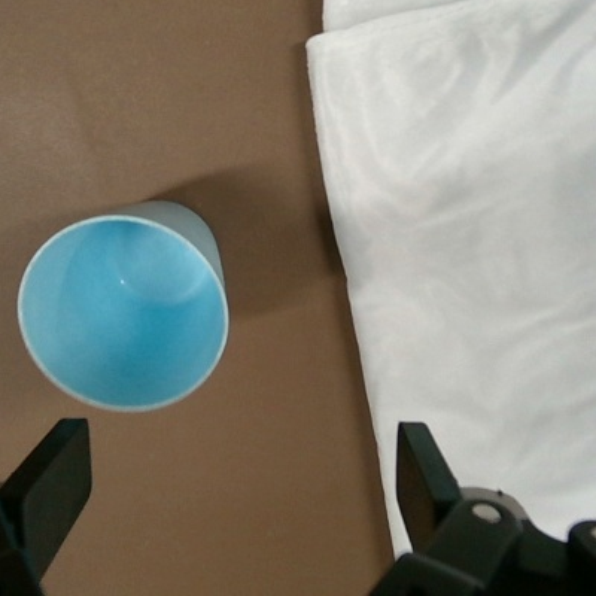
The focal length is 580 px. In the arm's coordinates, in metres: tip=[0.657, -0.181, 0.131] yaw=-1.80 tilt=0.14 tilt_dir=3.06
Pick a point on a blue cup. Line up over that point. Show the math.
Blue cup: pixel (122, 304)
Going straight down, the gripper lands at: (253, 305)
Offset right in the image: about -0.064 m
Offset up in the image: about 0.006 m
Image right, in the arm's axes = (cos(yaw), sin(yaw)) = (cos(-1.80), sin(-1.80)) = (-0.227, -0.974)
Image up, in the arm's axes = (-sin(yaw), cos(yaw)) = (0.974, -0.227)
Move = offset right * image right + offset up * image up = -0.064 * (-0.227, -0.974) + 0.006 * (0.974, -0.227) = (0.020, 0.061) m
New position = tip + move = (0.657, -0.181) + (0.020, 0.061) = (0.677, -0.120) m
Length of the move = sqrt(0.020^2 + 0.061^2) = 0.064 m
Lined up before the move (within 0.02 m)? 0.064 >= 0.02, so no
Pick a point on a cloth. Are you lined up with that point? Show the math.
Cloth: pixel (534, 140)
Going straight down, the gripper lands at: (253, 305)
Offset right in the image: about 0.135 m
Offset up in the image: about 0.083 m
Image right, in the arm's axes = (cos(yaw), sin(yaw)) = (cos(-1.80), sin(-1.80)) = (-0.227, -0.974)
Image up, in the arm's axes = (-sin(yaw), cos(yaw)) = (0.974, -0.227)
Move = offset right * image right + offset up * image up = 0.135 * (-0.227, -0.974) + 0.083 * (0.974, -0.227) = (0.050, -0.150) m
New position = tip + move = (0.657, -0.181) + (0.050, -0.150) = (0.707, -0.331) m
Length of the move = sqrt(0.050^2 + (-0.150)^2) = 0.158 m
Lined up (within 0.02 m)? 0.158 >= 0.02, so no
